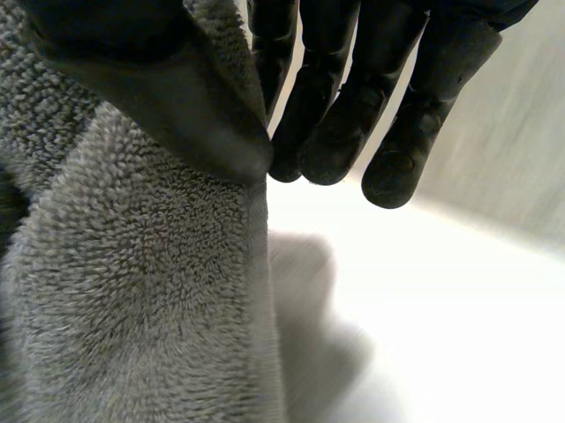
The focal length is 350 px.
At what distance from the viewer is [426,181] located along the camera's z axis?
61.1 cm

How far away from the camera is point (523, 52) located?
50.0cm

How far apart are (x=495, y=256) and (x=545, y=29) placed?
33.8 cm

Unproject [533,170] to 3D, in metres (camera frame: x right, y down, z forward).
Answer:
(0.380, -0.057, 0.514)

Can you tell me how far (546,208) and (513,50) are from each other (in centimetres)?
23.9

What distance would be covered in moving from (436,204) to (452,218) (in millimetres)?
34

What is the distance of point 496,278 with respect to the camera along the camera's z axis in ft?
1.663

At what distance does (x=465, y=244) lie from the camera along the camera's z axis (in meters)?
0.586

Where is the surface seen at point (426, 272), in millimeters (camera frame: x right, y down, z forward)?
(207, 90, 486)

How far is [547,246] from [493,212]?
87 millimetres

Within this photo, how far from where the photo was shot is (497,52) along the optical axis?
0.519 m

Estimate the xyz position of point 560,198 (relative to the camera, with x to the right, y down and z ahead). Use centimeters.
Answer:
(40.8, -1.4, 50.0)

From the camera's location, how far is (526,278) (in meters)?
0.525

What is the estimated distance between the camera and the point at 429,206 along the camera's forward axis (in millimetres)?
615

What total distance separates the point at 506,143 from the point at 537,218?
12.2cm

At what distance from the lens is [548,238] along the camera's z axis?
515mm

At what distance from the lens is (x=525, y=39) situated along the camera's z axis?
49.7cm

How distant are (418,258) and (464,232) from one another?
0.135 meters
